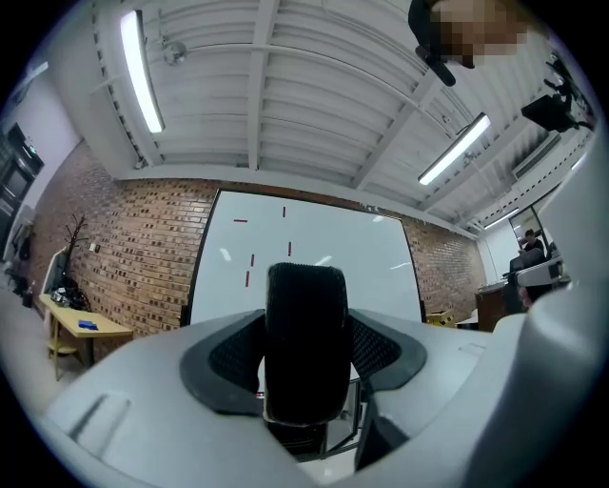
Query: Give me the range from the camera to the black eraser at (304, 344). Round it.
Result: 8 cm
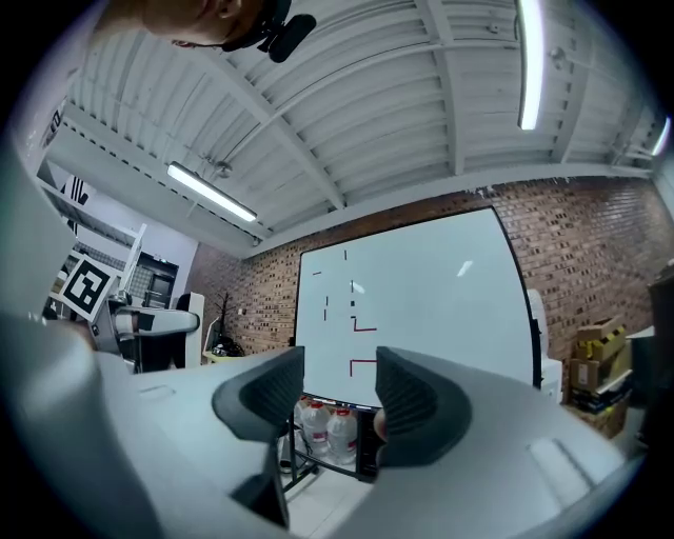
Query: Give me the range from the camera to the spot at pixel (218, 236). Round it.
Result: 236 cm
